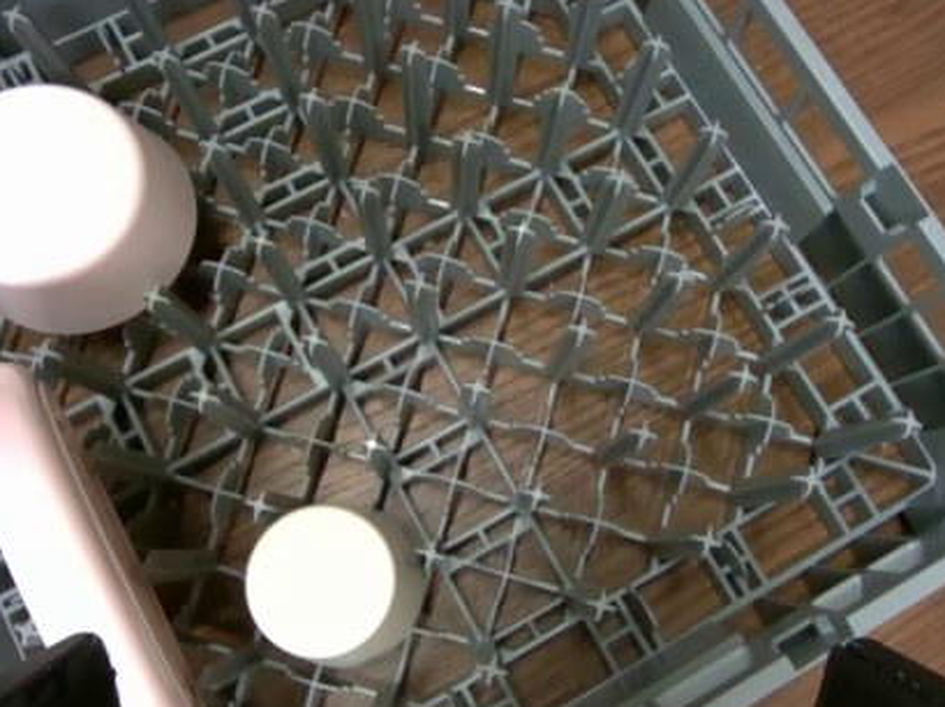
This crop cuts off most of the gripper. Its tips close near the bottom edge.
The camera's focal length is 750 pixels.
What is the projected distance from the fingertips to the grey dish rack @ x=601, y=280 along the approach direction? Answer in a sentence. Along the gripper's pointing direction, the grey dish rack @ x=601, y=280 lies ahead of the fingertips by 34.4 centimeters.
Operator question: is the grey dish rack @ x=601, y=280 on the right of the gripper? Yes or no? Yes.
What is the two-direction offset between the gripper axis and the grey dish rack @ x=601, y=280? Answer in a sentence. The gripper should go 7.2 centimeters to the right and 3.9 centimeters down.
